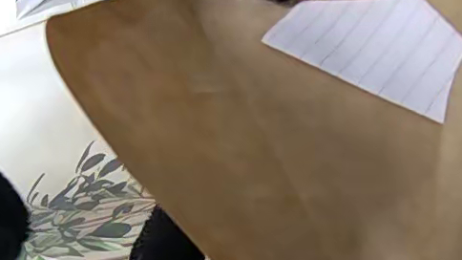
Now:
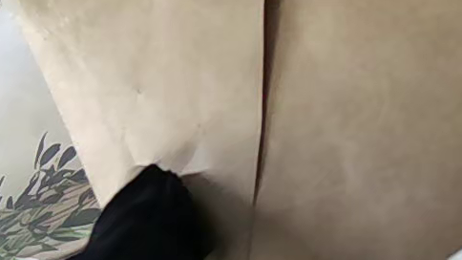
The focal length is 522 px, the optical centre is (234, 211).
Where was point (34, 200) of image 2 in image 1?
[69, 203]
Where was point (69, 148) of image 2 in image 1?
[112, 160]
